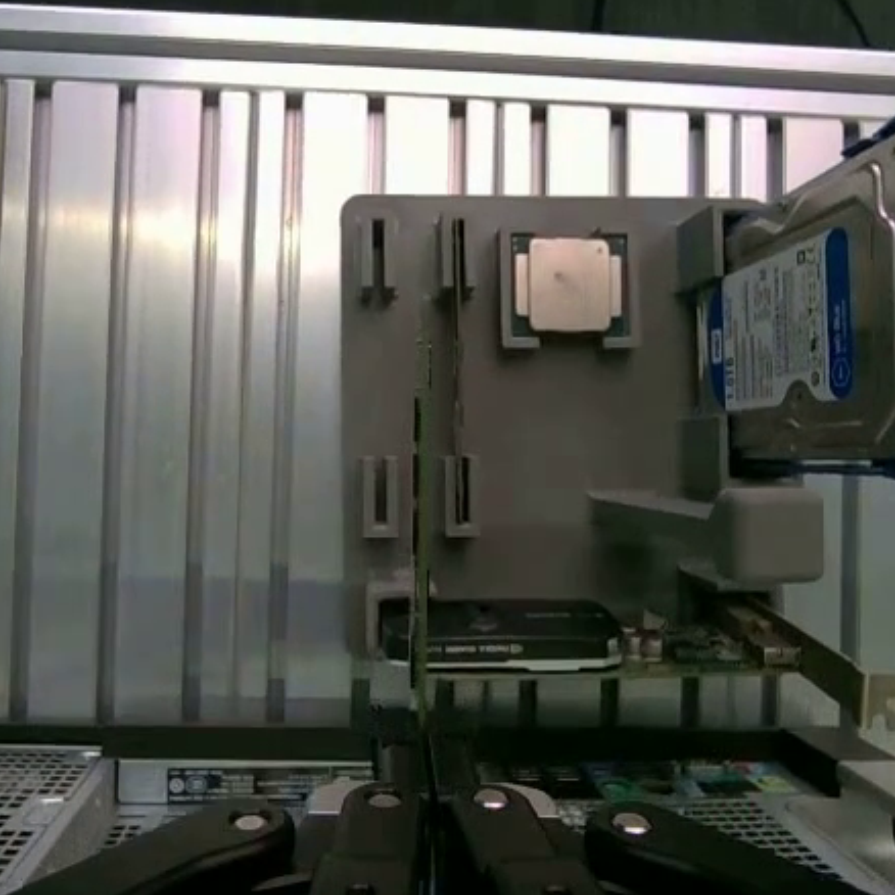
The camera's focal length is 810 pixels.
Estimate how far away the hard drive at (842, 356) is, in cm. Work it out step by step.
True size ~ 10.0 cm
Endpoints: (839, 165), (845, 460)
Size in pixels = sqrt((845 - 839)**2 + (460 - 165)**2) = 295 px
Distance = focal length * true size / size in pixels = 810 * 10.0 / 295 = 27.5 cm
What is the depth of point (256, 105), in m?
0.386
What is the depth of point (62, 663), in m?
0.371
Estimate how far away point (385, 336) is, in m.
0.377
